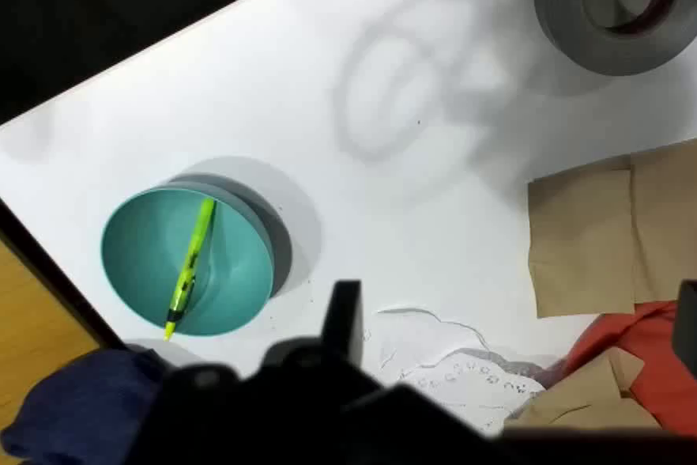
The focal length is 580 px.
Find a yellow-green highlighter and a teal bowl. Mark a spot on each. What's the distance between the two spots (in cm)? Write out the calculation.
Yellow-green highlighter: pixel (186, 276), depth ≈ 62.6 cm
Teal bowl: pixel (148, 228), depth ≈ 62.6 cm
Offset in the image plane ≈ 6.6 cm
Depth offset = 62.6 - 62.6 = 0.0 cm
Total distance = sqrt(offset in the image plane^2 + depth offset^2) = sqrt(6.6^2 + 0.0^2) = 6.6 cm
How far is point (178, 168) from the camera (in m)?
0.601
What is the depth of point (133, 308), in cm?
60.7
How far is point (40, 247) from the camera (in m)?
0.640
